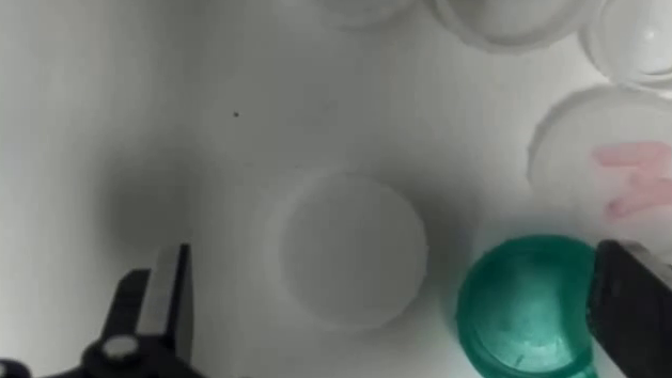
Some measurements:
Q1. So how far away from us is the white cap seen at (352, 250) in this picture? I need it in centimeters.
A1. About 19 centimetres

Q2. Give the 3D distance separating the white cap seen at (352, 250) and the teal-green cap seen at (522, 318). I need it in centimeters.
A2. About 4 centimetres

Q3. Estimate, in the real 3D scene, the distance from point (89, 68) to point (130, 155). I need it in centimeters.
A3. About 3 centimetres

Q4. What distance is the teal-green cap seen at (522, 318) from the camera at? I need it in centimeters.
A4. About 19 centimetres

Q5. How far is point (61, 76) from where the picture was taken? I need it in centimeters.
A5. About 19 centimetres

